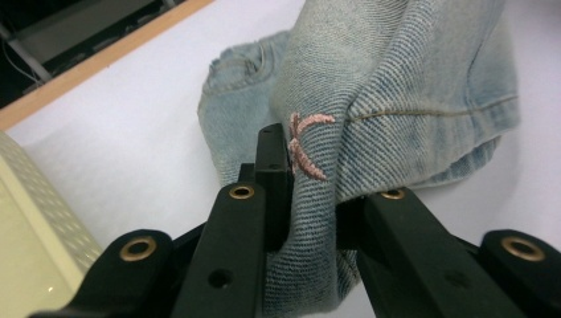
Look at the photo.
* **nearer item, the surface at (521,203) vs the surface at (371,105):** The surface at (371,105).
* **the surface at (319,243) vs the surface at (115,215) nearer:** The surface at (319,243).
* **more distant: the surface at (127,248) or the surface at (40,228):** The surface at (40,228).
